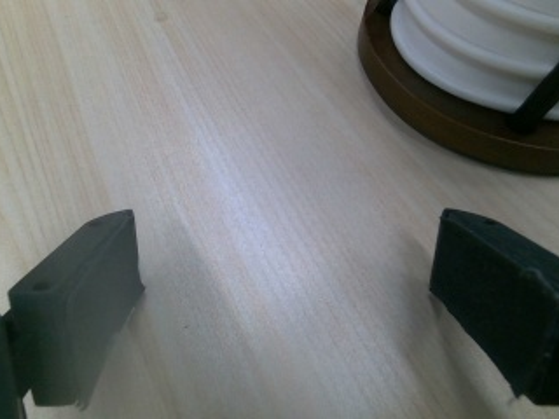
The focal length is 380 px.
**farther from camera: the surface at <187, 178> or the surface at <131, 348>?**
the surface at <187, 178>

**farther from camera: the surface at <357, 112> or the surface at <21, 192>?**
the surface at <357, 112>

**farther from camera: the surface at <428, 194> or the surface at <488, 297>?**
the surface at <428, 194>

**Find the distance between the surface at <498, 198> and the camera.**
around 12.0 cm

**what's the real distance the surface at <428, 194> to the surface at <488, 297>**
around 5.0 cm

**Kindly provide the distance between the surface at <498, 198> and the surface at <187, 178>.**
around 9.5 cm

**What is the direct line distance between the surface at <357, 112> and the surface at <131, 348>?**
around 10.2 cm

